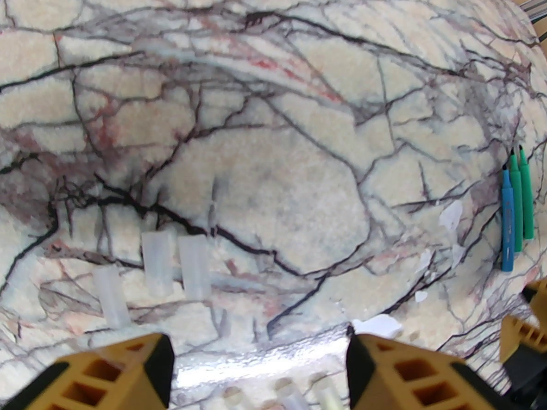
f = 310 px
Question: Is it true or false that the pen cap at pixel 291,398 lies on the side of the dark green pen at pixel 515,176 opposite the left?
A: false
B: true
Answer: A

Question: Which direction, left or right, do you sweep the dark green pen at pixel 515,176 to get it closer to the gripper, as the camera sees it?
A: right
B: left
Answer: B

